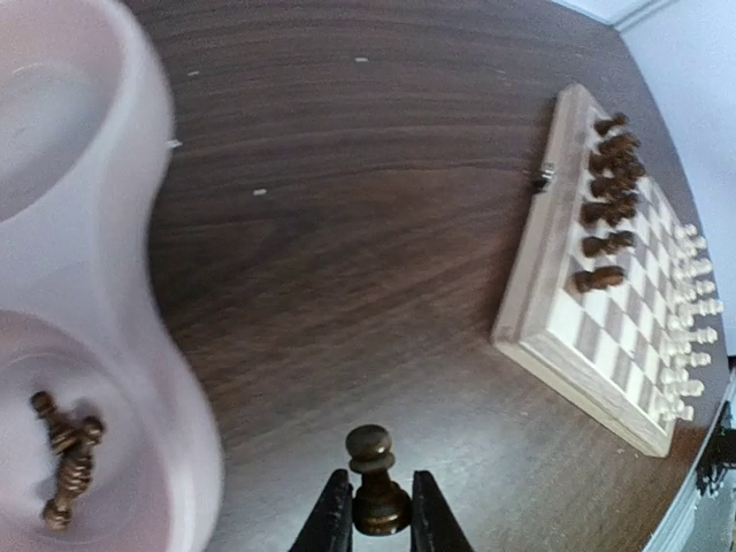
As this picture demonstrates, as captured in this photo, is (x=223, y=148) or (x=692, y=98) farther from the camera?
(x=692, y=98)

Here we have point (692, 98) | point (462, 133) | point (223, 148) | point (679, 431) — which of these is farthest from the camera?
point (692, 98)

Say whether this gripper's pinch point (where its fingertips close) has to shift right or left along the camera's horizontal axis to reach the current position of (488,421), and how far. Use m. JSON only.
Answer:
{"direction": "right", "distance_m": 0.070}

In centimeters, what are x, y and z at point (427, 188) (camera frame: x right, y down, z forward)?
(3.1, -6.2, 23.7)

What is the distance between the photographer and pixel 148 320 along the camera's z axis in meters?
0.132

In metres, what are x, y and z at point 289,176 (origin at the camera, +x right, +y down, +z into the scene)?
(-0.048, -0.059, 0.197)

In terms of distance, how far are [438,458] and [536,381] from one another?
0.096 metres

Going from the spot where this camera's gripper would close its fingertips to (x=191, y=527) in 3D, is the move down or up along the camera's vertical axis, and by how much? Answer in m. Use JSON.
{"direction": "down", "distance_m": 0.031}

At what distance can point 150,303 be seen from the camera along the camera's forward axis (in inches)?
5.76

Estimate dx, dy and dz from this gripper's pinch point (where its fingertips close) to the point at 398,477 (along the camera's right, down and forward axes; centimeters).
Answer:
(1.0, 5.4, 10.7)

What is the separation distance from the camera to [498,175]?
270 mm

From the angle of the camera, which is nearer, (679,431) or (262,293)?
(262,293)

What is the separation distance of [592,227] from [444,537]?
0.940 ft

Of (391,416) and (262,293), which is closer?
(262,293)

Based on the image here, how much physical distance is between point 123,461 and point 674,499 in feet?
1.989

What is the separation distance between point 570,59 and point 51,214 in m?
0.508

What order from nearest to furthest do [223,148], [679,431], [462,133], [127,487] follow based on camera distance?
[127,487]
[223,148]
[462,133]
[679,431]

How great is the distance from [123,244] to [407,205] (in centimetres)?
15.8

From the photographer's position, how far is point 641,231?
12.71 inches

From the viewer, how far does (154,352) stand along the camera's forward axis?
12.2 centimetres

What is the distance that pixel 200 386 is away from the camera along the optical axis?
0.531 feet

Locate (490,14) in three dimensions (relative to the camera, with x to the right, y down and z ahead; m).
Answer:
(0.113, -0.275, 0.313)

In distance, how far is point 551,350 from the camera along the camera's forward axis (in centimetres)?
23.3

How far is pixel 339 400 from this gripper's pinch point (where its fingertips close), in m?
0.101

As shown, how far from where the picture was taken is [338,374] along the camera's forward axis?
194 mm

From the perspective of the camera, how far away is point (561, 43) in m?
0.374

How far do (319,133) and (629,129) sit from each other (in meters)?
0.442
